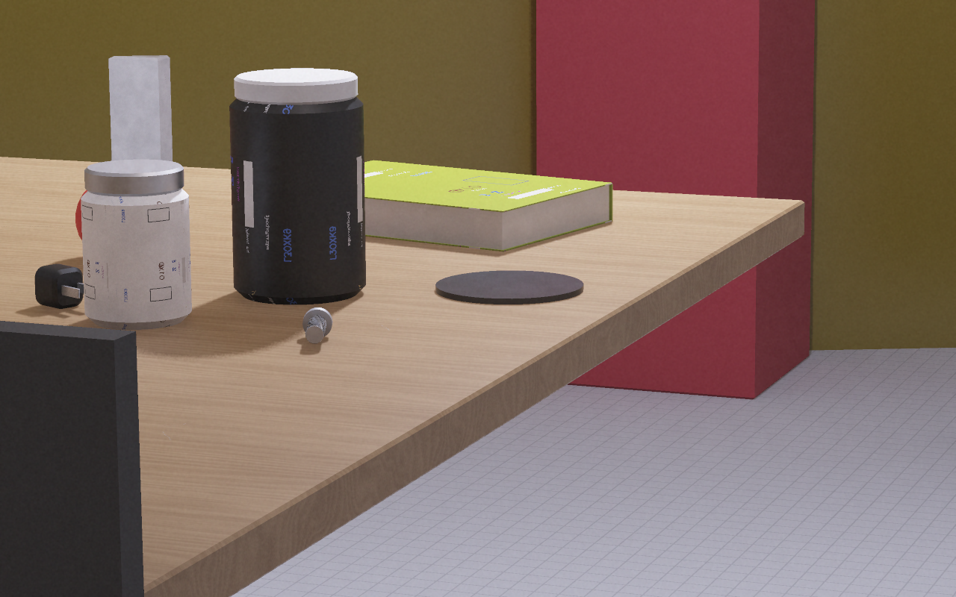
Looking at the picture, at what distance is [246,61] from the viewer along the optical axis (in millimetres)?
4761

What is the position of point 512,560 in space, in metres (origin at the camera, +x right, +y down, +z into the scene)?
(0.044, 0.333, 3.700)

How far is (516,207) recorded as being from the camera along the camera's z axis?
213.5 cm

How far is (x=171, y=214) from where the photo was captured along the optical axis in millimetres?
1854

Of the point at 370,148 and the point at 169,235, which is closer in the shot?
the point at 169,235

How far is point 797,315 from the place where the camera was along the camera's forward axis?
476.7 cm

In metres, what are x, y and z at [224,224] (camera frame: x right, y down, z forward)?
(-0.196, -0.057, 2.248)

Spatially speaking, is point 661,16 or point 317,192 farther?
point 661,16

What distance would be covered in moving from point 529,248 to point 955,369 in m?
2.730

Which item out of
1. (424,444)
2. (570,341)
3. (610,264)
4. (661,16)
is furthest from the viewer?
(661,16)

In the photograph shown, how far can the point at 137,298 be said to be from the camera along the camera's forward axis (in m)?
1.854

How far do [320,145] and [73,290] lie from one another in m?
0.188

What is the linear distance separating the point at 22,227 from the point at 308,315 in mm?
481

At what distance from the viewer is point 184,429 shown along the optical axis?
1.601 meters

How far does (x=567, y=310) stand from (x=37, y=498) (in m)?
0.695

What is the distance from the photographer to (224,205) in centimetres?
233.7

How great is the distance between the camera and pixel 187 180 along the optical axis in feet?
8.095

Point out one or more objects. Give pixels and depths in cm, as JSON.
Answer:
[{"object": "bolt", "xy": [317, 324], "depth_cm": 180.1}, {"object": "coaster", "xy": [509, 287], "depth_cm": 197.2}]
